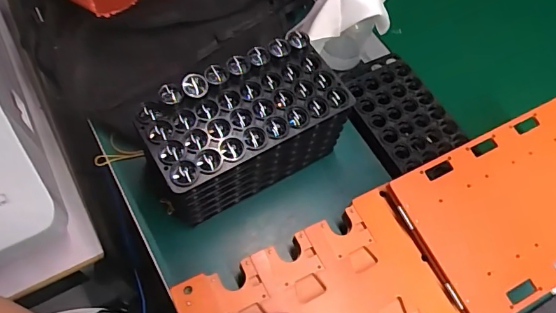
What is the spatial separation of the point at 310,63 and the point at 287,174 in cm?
13.0

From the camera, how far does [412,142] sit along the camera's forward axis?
50.4 cm

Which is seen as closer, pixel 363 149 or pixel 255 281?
pixel 255 281

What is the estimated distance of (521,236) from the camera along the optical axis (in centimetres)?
43.0

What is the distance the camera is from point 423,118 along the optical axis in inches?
20.55

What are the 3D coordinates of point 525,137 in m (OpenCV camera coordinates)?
(0.268, -0.021, 0.470)

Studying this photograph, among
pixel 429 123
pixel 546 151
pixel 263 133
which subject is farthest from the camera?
pixel 429 123

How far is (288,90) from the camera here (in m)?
0.426

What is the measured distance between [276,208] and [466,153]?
0.213 m

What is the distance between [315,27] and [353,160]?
158mm

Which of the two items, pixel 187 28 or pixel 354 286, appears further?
pixel 187 28

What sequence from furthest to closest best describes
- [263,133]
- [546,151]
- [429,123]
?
[429,123], [546,151], [263,133]

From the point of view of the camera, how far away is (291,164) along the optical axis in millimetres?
480

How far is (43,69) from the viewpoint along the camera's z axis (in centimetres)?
55.9

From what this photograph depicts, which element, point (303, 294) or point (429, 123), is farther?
point (429, 123)

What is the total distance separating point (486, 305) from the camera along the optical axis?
1.320ft

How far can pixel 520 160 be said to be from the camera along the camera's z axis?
46.2cm

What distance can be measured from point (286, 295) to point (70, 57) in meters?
0.385

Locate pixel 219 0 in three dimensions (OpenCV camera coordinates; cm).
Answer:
(-7.6, -20.3, 56.4)

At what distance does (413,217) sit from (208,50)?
1.021 feet

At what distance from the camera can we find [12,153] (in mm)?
543

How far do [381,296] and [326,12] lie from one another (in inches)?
11.99

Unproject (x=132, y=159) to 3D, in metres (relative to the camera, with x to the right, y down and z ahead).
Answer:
(-0.162, 0.003, 0.485)
